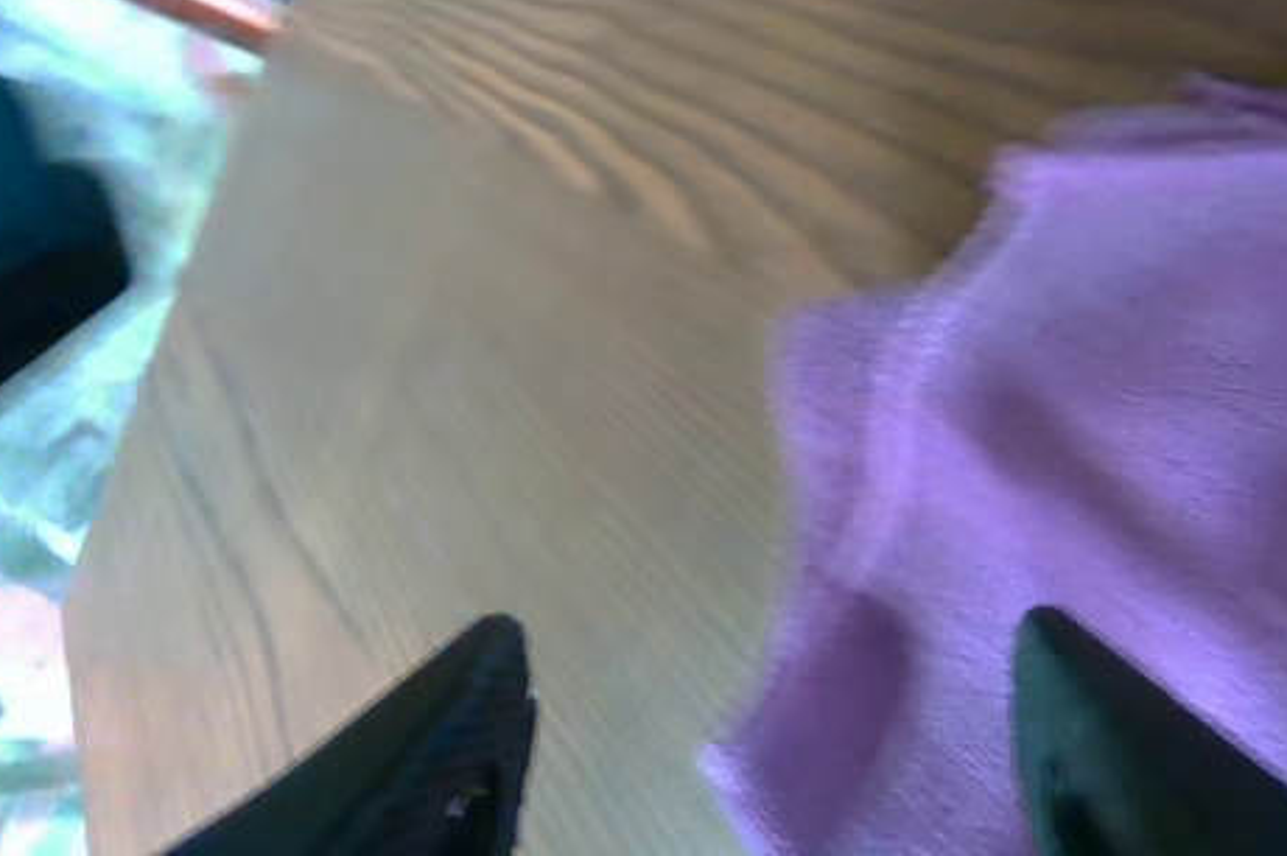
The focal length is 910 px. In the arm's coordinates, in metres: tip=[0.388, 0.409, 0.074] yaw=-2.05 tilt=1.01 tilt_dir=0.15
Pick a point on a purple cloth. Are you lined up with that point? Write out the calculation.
Purple cloth: at (1246, 418)
Spot straight below the gripper: (1089, 675)
Offset right in the picture ≈ 0.033 m
Offset up in the picture ≈ 0.036 m
Picture right, in the arm's axes = (cos(yaw), sin(yaw)) = (cos(-2.05), sin(-2.05)) = (-0.461, -0.887)
Picture up, in the arm's axes = (-sin(yaw), cos(yaw)) = (0.887, -0.461)
Move = offset right · picture right + offset up · picture up = 0.033 · (-0.461, -0.887) + 0.036 · (0.887, -0.461) = (0.017, -0.046) m
Target = tip + move = (0.388, 0.409) + (0.017, -0.046) = (0.405, 0.363) m
Distance to move = √(0.017² + (-0.046)²) = 0.049 m
Lined up (within 0.02 m)? 0.049 ≥ 0.02, so no
